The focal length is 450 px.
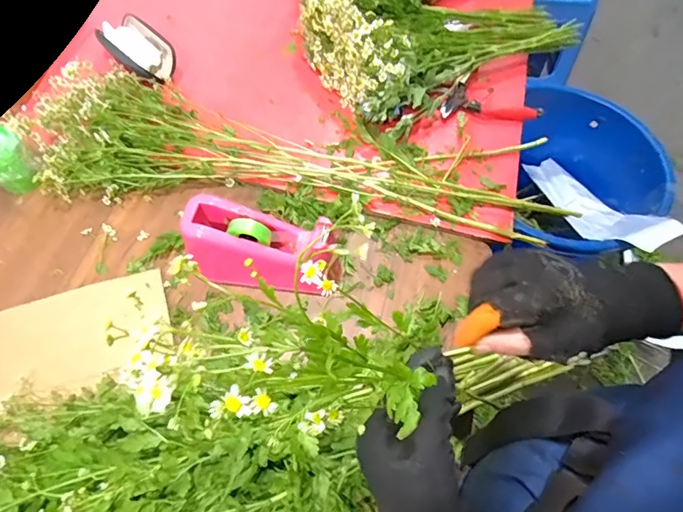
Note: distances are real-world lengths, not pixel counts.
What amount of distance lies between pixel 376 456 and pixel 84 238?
549mm

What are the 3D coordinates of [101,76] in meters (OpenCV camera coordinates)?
(-0.402, -0.301, 0.748)

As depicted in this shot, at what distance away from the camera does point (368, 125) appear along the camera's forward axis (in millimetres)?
747

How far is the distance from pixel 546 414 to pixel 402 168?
454 mm

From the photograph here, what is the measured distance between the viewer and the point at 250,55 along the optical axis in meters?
0.84

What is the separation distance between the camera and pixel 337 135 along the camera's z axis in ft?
2.47

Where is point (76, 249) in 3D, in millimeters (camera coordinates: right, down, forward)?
(-383, -10, 644)

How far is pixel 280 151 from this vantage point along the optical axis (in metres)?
0.68

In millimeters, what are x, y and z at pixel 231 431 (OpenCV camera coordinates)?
(-111, 178, 451)

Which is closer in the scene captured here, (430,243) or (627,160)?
(430,243)

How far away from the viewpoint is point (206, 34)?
89.2 cm

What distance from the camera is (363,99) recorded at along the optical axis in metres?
0.74

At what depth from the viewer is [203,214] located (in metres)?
0.58

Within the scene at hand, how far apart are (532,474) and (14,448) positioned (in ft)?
1.74

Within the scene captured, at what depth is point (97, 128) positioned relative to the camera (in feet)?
2.16

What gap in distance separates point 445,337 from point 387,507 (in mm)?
308

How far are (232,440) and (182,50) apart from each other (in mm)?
707

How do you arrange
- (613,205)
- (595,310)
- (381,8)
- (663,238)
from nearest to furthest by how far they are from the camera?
(595,310) < (381,8) < (663,238) < (613,205)

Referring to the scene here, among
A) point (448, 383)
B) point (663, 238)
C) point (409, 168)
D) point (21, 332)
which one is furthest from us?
point (663, 238)

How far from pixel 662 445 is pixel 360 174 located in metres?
0.53

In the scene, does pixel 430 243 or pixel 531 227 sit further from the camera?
pixel 531 227

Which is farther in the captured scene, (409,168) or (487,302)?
(409,168)

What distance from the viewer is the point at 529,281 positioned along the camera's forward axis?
31.3 centimetres
